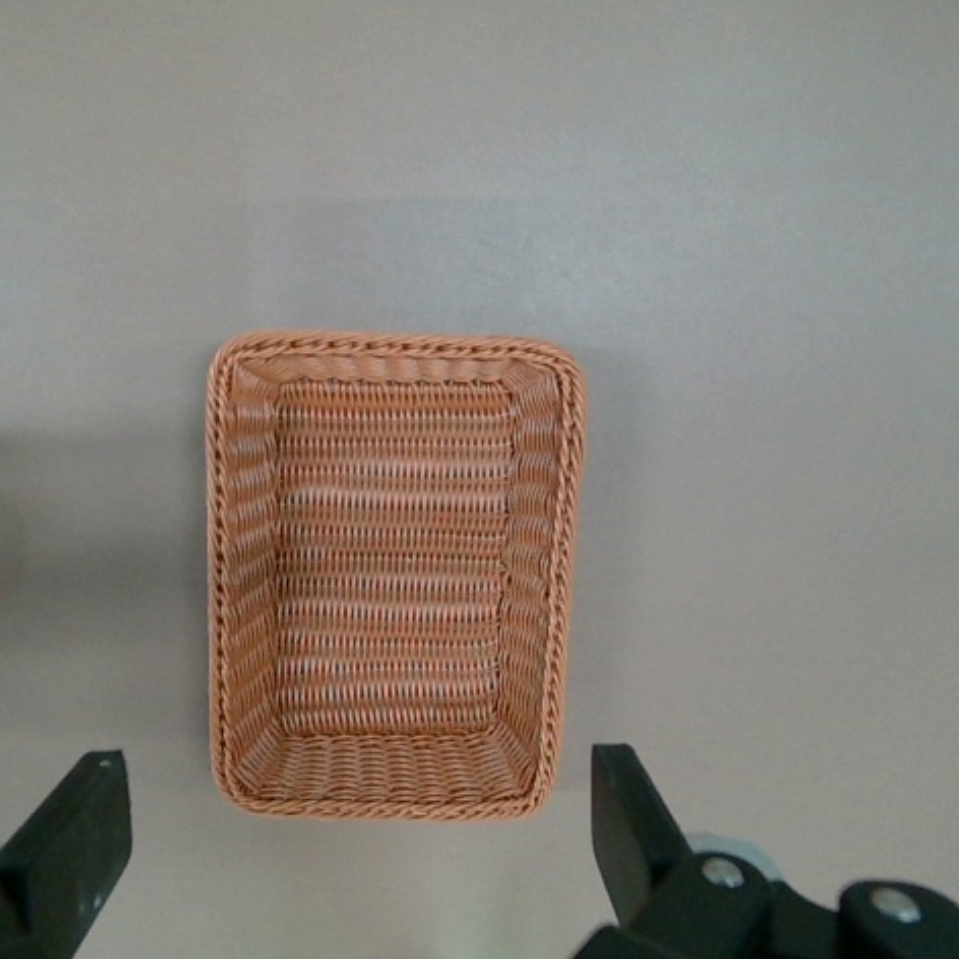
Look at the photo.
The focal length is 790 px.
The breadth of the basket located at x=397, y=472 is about 244 mm.
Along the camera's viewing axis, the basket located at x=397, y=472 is 575 mm out.
